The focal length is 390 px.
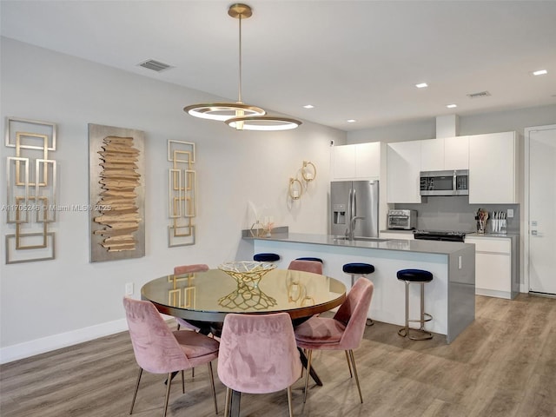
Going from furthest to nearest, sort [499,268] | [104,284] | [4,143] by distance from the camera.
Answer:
[499,268] → [104,284] → [4,143]

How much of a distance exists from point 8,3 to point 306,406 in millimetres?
3439

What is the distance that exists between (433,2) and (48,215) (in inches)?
140

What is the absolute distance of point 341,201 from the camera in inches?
265

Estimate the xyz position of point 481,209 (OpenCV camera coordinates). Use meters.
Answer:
(3.14, 0.02, 6.01)

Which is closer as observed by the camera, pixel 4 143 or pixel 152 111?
pixel 4 143

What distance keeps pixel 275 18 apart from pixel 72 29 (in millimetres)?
1638

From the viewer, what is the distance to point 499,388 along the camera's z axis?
2.81 m

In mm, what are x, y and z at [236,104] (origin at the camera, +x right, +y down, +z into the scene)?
(-280, -704, 2646)

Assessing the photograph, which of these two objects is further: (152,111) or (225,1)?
(152,111)

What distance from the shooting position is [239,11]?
2770 millimetres

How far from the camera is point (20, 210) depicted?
3330 millimetres

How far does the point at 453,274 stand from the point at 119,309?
134 inches

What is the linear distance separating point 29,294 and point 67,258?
424 millimetres

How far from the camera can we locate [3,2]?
2713 mm

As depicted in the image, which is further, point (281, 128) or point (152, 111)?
point (152, 111)

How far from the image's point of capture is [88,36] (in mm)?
3248

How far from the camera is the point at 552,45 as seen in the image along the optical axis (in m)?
3.40

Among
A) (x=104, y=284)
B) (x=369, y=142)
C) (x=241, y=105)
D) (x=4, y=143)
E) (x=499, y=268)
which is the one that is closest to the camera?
(x=241, y=105)

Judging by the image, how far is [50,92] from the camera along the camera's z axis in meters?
3.56

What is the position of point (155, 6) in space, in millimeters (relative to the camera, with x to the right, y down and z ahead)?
(-862, -1417, 2738)

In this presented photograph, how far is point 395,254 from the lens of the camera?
13.6 ft

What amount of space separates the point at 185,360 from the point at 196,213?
2.72 metres
